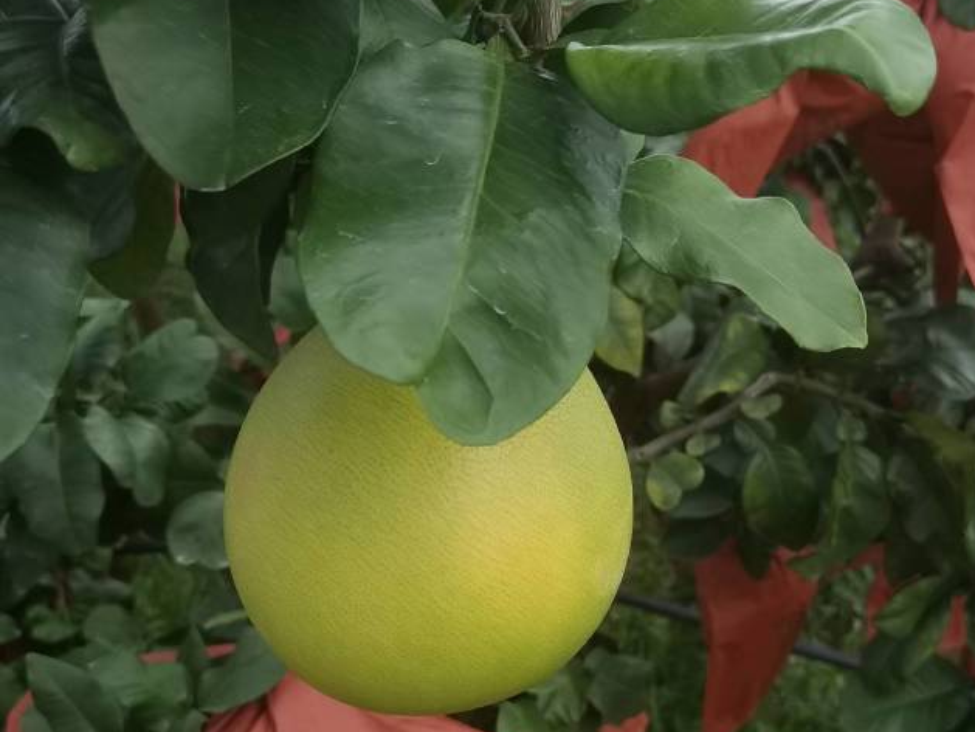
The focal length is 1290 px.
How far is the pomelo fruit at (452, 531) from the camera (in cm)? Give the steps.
Opposite edges: (222, 518), (633, 518)
Actual size ≈ 13.5 cm
Apparent size = 633 - 222 = 411 px
Distance from the camera = focal length · actual size / apparent size = 1290 · 13.5 / 411 = 42.4 cm
